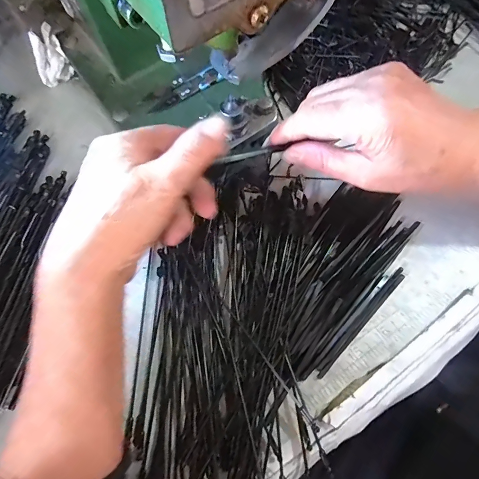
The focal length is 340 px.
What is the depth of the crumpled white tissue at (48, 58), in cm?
32.1
